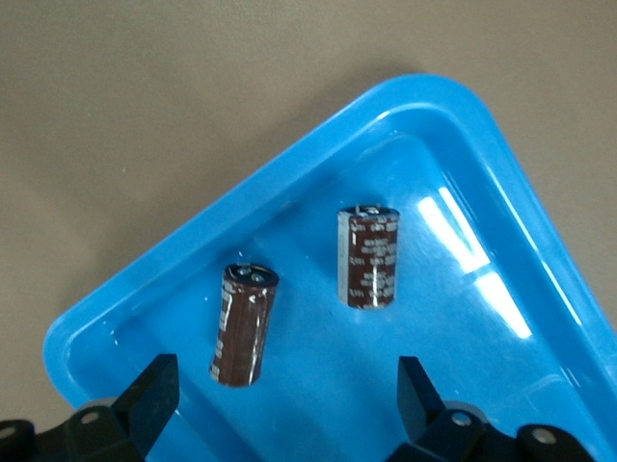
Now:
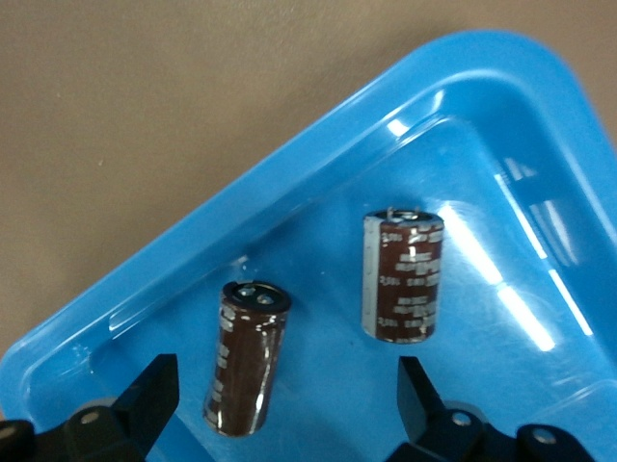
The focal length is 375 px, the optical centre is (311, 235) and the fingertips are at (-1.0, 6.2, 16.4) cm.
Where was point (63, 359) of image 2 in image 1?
[95, 331]
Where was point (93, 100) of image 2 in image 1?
[118, 119]
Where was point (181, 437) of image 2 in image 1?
[191, 390]
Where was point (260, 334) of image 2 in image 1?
[254, 304]
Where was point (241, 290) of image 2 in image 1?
[239, 270]
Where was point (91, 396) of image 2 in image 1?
[116, 362]
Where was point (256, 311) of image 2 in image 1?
[251, 286]
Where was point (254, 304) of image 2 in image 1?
[248, 281]
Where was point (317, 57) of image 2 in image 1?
[300, 86]
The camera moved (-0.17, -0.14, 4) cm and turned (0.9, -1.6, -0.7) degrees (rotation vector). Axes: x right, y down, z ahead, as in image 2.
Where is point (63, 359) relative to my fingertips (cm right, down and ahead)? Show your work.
Match in image 1: (95, 331)
Lens distortion: small
Corrected for the turn = (95, 331) rotated by (-0.9, 1.6, 0.7) degrees = (107, 333)
Disparity in x = 107 − 63 = 44 px
Pixels from centre = 107 − 311 = -204 px
Depth = (focal length × move right − pixels from centre × move ahead) / disparity = (375 × (-0.17) − (-204) × 4) / 44 = (-63.75 − (-816)) / 44 = 752.25 / 44 = 17.1 cm
Right of the camera ≈ -11.5 cm
Down from the camera ≈ 5.8 cm
From the fingertips = (right, down, depth) − fingertips = (-11.5, 5.8, 17.1) − (-1.0, 6.2, 16.4) = (-10.5, -0.4, 0.7) cm
Is that point where the fingertips would close? no
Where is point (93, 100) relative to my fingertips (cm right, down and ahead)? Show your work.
Match in image 1: (118, 119)
Lens distortion: small
Corrected for the turn = (118, 119) rotated by (-0.9, 1.6, 0.7) degrees = (133, 125)
Disparity in x = 133 − 93 = 40 px
Pixels from centre = 133 − 311 = -178 px
Depth = (focal length × move right − pixels from centre × move ahead) / disparity = (375 × (-0.17) − (-178) × 4) / 40 = (-63.75 − (-712)) / 40 = 648.25 / 40 = 16.2 cm
Right of the camera = (x − centre x) × depth / focal length = (93 − 311) × 16.2 / 375 = -9.4 cm
Down from the camera = (y − centre y) × depth / focal length = (100 − 235) × 16.2 / 375 = -5.8 cm
From the fingertips = (right, down, depth) − fingertips = (-9.4, -5.8, 16.2) − (-1.0, 6.2, 16.4) = (-8.4, -12.0, -0.2) cm
Is that point where the fingertips would close? no
